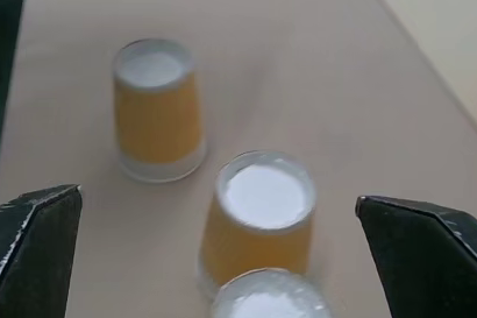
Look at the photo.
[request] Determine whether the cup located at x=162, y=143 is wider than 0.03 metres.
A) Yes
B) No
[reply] A
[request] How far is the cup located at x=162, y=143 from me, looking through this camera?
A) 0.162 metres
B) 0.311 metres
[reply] B
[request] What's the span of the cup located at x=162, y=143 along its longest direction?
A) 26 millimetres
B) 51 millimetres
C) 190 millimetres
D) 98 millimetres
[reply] D
